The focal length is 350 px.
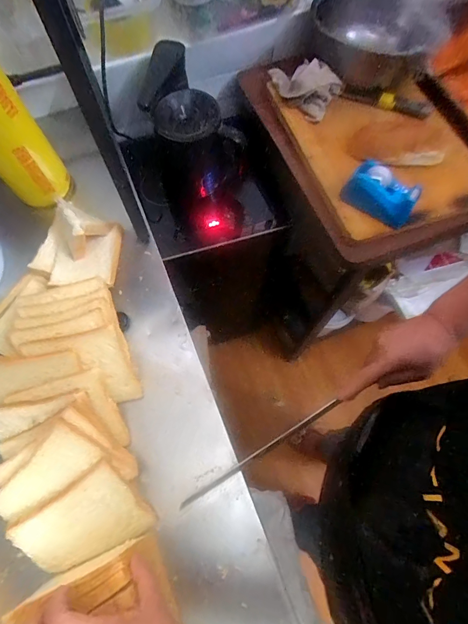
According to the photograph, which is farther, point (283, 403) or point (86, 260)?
point (283, 403)

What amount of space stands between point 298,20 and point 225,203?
0.333m

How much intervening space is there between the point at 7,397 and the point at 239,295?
765mm

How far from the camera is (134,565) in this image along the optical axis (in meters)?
0.333

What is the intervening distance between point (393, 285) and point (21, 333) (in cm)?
86.1

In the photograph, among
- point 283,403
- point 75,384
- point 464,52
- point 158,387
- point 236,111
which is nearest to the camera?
point 75,384

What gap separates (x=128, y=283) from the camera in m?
0.543

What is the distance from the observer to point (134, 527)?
41.1cm

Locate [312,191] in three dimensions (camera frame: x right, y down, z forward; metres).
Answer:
(0.139, -0.215, 0.614)

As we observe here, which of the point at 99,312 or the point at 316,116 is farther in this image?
the point at 316,116

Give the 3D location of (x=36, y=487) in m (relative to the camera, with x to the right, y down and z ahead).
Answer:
(-0.216, 0.192, 0.378)

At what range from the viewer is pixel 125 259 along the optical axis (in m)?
0.554

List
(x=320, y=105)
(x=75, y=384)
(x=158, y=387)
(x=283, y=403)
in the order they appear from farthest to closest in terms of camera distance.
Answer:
1. (x=283, y=403)
2. (x=320, y=105)
3. (x=158, y=387)
4. (x=75, y=384)

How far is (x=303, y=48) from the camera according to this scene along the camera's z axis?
0.655 meters

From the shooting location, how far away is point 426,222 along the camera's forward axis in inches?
23.00

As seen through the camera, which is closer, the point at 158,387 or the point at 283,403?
the point at 158,387

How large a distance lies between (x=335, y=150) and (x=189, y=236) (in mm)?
378

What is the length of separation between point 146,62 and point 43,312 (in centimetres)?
47.3

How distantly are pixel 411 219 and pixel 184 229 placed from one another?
19.16 inches

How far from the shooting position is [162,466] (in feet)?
1.491

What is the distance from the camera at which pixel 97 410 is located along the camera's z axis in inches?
17.30

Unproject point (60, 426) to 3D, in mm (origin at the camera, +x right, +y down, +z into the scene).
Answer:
(-196, 129, 390)

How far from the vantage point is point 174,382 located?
0.495 m
